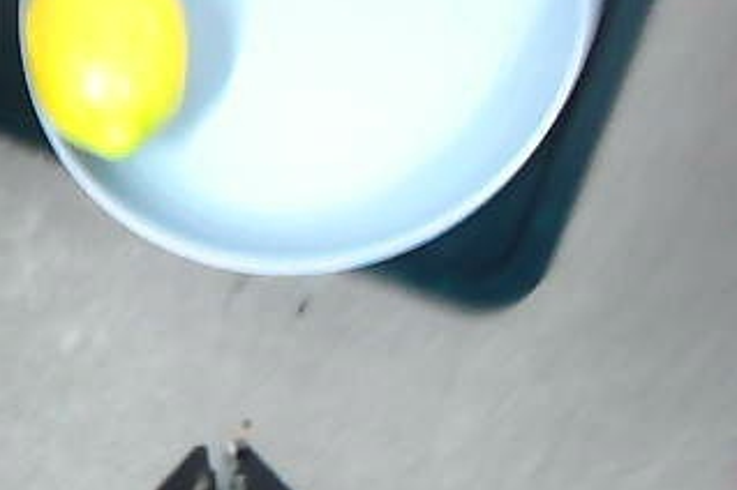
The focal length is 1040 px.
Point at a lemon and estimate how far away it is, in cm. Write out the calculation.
Location: (102, 19)
Endpoints: (24, 45), (185, 45)
Span in pixels = 185 − 24 = 161 px
Real span ≈ 5.4 cm
Depth = focal length × real span / span in pixels = 1040 × 5.4 / 161 = 34.9 cm
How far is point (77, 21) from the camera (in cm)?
33.8
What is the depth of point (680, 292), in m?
0.360
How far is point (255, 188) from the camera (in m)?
0.375
